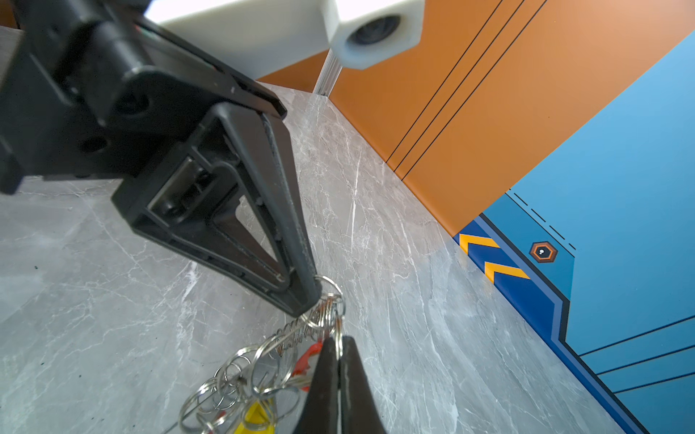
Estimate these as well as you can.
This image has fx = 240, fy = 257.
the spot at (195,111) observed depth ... 3 inches
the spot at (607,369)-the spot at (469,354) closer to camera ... The spot at (469,354)
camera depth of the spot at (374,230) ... 18 inches
